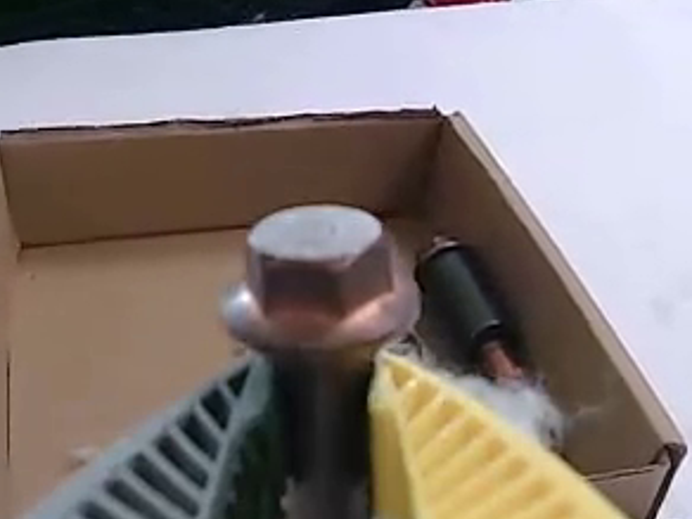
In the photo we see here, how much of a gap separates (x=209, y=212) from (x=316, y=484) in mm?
226

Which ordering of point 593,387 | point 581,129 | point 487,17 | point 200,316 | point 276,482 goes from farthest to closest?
point 487,17, point 581,129, point 200,316, point 593,387, point 276,482

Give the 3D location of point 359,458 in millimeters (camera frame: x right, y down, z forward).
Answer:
(2, 24, 134)

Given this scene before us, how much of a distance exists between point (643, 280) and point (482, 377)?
0.268 ft

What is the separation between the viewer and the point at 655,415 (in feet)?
0.833

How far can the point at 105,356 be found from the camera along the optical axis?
12.17 inches

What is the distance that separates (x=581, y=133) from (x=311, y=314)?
32.8 centimetres

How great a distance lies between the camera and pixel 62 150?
0.328 metres

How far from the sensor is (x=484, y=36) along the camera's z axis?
505 mm

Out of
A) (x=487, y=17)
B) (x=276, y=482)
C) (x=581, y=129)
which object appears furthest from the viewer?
(x=487, y=17)

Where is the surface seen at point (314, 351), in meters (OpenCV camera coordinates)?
(-0.004, 0.011, 0.126)

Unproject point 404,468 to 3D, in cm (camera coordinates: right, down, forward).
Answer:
(0.6, 2.2, 11.4)

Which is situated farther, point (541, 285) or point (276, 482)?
point (541, 285)

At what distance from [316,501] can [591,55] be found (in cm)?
39.6

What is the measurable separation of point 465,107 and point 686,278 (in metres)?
0.130

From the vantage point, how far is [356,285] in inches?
4.97

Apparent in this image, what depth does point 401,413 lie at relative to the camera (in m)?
0.120

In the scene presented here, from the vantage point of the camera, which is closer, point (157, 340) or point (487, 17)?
point (157, 340)

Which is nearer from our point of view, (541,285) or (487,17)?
(541,285)

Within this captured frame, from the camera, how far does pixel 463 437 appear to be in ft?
0.377

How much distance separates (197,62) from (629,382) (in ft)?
0.902

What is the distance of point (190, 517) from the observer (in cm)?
10.4

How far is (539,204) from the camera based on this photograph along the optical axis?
38.9 cm
